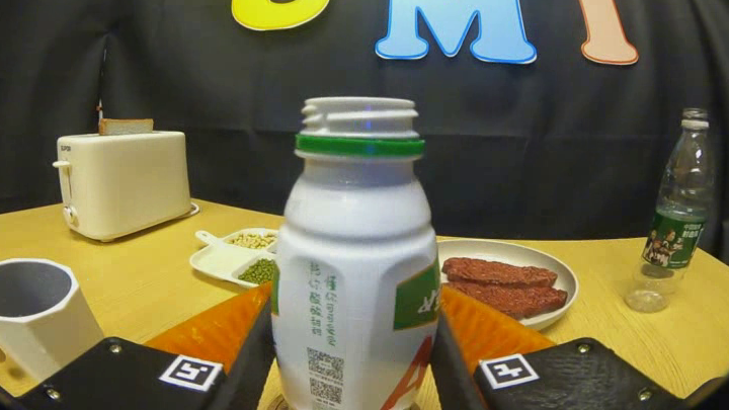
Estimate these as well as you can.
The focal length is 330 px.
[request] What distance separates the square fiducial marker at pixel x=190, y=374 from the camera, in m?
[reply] ~0.069 m
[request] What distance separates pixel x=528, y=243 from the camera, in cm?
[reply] ~49.3 cm
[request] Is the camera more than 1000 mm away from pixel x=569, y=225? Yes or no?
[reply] no
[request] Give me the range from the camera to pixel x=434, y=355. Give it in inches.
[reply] ~4.3 in
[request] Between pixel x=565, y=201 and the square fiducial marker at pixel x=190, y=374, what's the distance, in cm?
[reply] ~70.9 cm
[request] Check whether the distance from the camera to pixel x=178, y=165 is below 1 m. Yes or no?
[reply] yes
